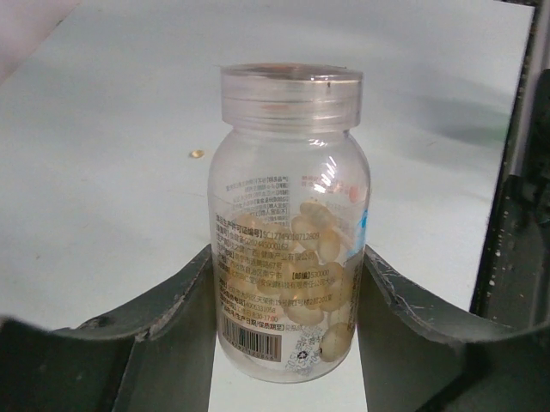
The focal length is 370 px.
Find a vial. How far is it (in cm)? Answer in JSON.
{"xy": [290, 169], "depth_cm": 9.6}
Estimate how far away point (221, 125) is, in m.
0.480
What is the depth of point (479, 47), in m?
0.504
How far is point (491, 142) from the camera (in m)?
0.435
